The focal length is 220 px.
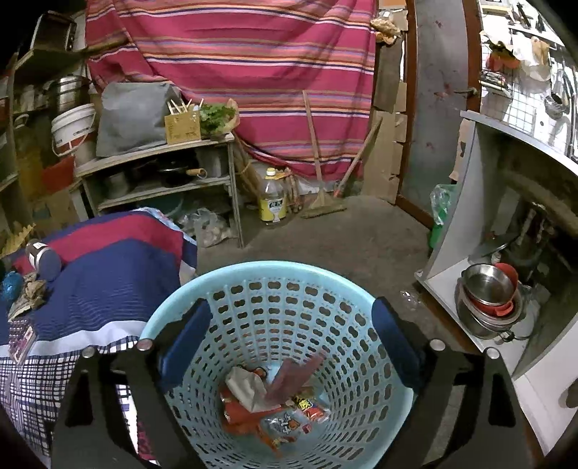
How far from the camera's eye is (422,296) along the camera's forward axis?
840 mm

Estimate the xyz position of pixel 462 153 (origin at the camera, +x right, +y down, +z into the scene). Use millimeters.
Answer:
(944, -458, 881)

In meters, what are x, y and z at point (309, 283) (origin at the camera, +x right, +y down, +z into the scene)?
(0.023, 0.056, 0.262)

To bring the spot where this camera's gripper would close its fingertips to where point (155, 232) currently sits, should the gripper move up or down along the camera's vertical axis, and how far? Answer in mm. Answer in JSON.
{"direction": "up", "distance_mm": 45}

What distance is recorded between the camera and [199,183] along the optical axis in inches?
36.00

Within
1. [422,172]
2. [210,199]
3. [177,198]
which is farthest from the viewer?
[422,172]

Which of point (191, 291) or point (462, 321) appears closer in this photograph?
point (191, 291)

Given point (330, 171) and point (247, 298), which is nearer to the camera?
point (247, 298)

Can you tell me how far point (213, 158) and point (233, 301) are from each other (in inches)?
31.75

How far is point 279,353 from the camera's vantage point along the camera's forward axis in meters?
0.344

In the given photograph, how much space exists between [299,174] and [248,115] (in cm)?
50.8

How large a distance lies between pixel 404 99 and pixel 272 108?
36.11 inches

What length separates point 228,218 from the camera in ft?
3.897

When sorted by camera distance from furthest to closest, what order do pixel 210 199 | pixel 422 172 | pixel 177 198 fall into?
1. pixel 422 172
2. pixel 210 199
3. pixel 177 198

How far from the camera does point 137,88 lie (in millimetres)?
641

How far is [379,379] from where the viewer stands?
183 millimetres

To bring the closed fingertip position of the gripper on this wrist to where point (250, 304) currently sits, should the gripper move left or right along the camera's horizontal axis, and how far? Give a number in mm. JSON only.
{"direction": "left", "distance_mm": 52}

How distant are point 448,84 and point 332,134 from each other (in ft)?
2.877

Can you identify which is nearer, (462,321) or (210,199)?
(462,321)

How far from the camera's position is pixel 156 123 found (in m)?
0.735

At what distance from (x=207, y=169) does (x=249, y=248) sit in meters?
0.446

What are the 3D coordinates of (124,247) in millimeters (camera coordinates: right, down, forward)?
(-266, 17, 285)

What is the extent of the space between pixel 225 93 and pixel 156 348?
1311 mm

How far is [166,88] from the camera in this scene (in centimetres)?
68.4

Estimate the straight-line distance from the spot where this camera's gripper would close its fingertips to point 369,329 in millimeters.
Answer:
139

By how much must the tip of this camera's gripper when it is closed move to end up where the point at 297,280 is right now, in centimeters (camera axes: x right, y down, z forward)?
(0.8, 1.6, 13.5)

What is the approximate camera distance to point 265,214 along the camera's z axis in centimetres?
123.6
